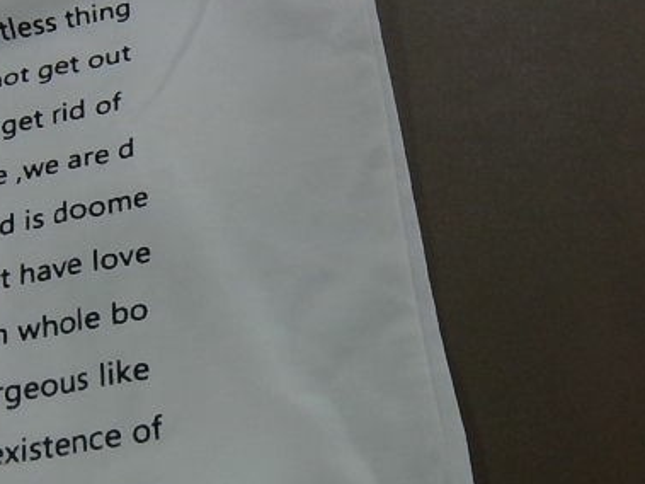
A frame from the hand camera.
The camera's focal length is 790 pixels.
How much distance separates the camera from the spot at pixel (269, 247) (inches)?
11.6 in
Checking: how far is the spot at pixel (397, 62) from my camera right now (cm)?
31.6 cm
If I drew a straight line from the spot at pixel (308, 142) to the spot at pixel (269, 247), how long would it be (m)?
0.045 m
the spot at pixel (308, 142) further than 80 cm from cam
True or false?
False
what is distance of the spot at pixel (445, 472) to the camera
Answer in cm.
26.0 cm
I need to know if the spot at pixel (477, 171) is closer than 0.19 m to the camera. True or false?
False
